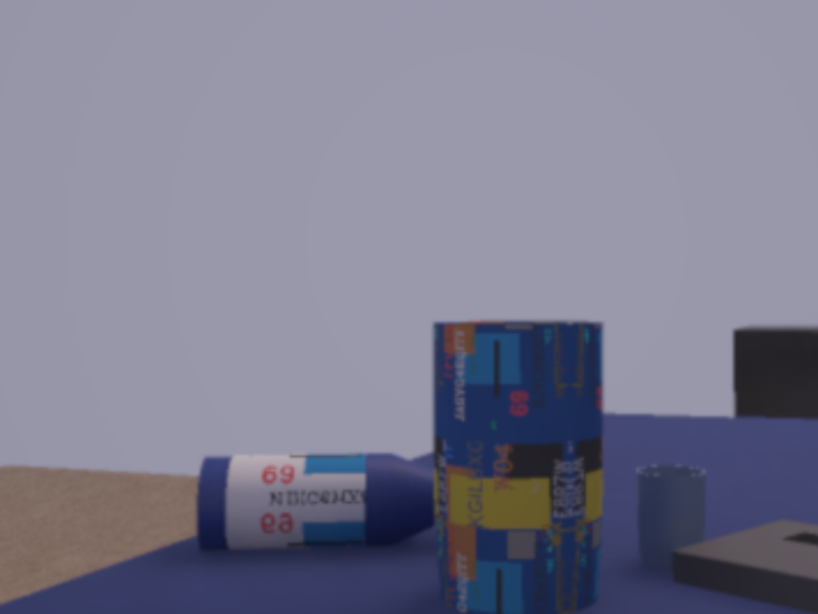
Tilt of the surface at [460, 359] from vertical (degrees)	0
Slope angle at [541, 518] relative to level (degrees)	88
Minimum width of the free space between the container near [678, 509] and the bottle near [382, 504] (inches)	3.5
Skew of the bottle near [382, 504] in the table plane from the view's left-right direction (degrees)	1
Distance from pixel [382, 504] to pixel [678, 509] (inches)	6.1
